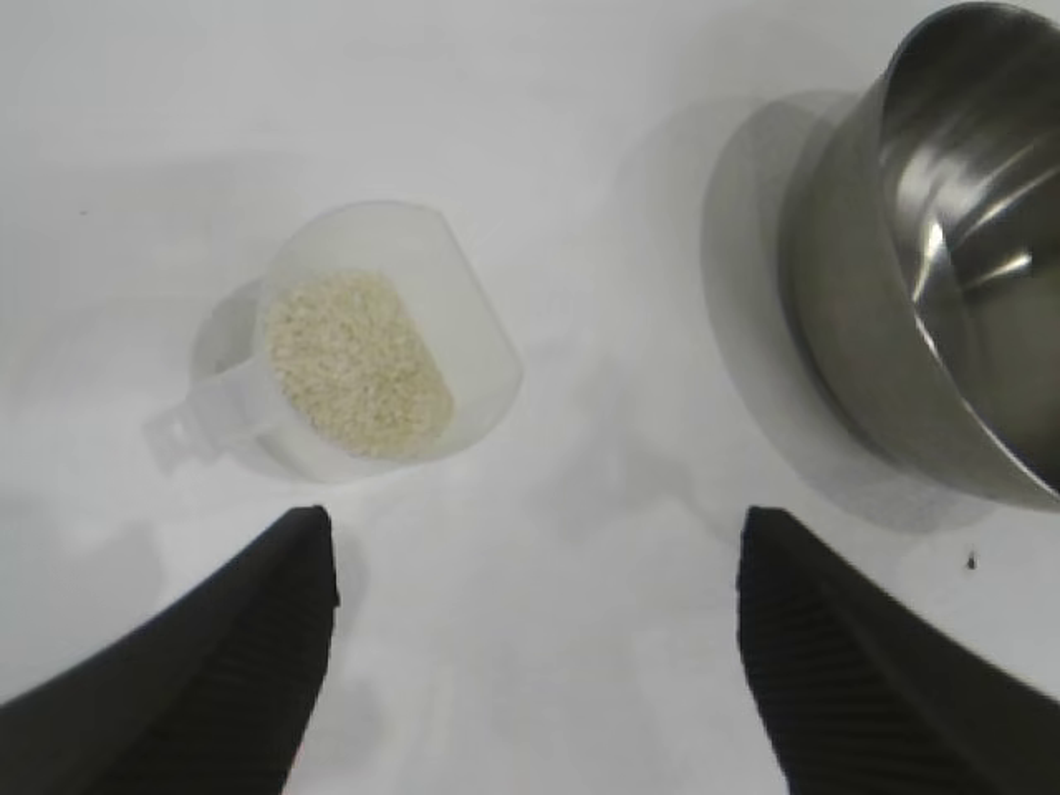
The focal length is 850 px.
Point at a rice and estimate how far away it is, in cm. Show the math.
Location: (355, 365)
Endpoints: (311, 281), (399, 457)
Apparent span = √((399 - 311)² + (457 - 281)²) = 197 px
Actual span ≈ 5.8 cm
Depth = focal length × actual span / apparent span = 850 × 5.8 / 197 = 25.0 cm
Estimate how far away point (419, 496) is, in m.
0.29
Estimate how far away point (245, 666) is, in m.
0.09
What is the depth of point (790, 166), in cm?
41.1
